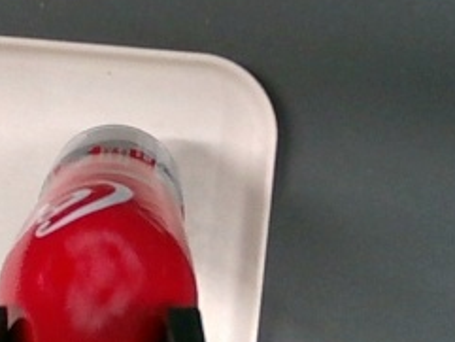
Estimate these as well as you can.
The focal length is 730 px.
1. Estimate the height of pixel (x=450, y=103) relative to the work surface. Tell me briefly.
Pixel (x=450, y=103) is 0.000 m above the work surface.
